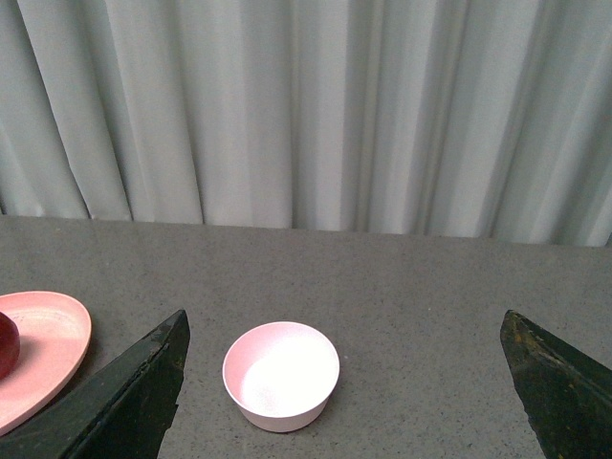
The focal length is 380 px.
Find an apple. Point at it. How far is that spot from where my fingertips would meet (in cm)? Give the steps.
Where the fingertips would meet: pixel (336, 319), depth: about 10.0 cm
Apple: pixel (6, 345), depth: about 42.1 cm
Forward = object depth - fingertip depth = 42.1 - 10.0 = 32.1 cm
Right of the fingertips: about -34.3 cm
Down from the fingertips: about 10.2 cm
Distance = sqrt(forward^2 + right^2 + down^2) = sqrt(32.1^2 + (-34.3)^2 + 10.2^2) = 48.1 cm
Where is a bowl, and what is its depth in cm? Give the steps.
Pixel: (282, 376)
Edge pixels: (252, 424), (304, 325)
Span in pixels = sqrt((304 - 252)^2 + (424 - 325)^2) = 112 px
Actual span: about 12.0 cm
Distance = focal length * actual span / span in pixels = 380 * 12.0 / 112 = 40.7 cm
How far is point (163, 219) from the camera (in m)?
0.745
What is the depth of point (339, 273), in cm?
60.9
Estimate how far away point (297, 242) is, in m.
0.692
